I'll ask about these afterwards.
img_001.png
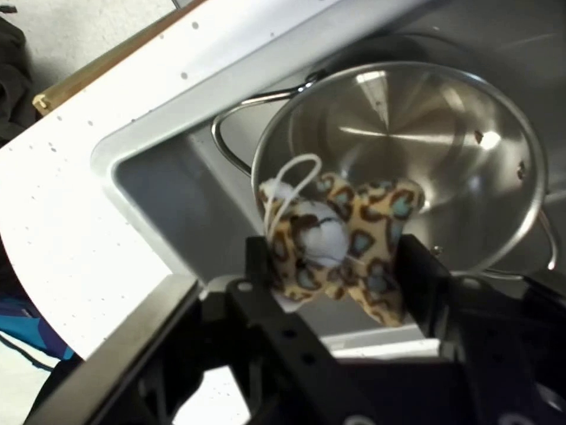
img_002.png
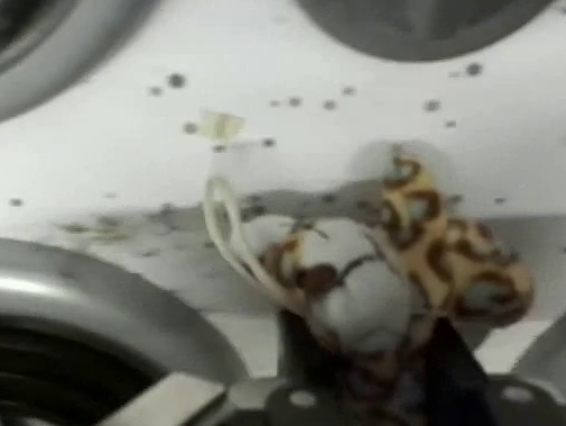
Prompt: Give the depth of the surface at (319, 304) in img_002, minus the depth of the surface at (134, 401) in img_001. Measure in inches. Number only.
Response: 2.6

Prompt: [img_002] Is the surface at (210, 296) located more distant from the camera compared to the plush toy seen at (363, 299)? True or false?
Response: True

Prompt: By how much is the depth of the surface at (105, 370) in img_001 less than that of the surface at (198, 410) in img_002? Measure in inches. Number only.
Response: 1.4

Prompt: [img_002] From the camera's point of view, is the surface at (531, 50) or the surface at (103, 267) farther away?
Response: surface at (103, 267)

